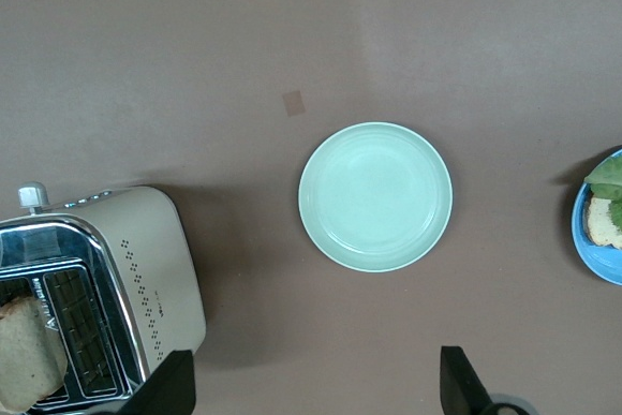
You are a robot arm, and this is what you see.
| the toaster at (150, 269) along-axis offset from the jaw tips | 29.7 centimetres |
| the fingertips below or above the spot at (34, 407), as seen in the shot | Above |
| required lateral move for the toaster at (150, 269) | Left |
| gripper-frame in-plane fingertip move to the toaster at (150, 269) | 21.0 centimetres left / 4.3 centimetres down |
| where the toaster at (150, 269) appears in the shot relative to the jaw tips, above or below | Above |
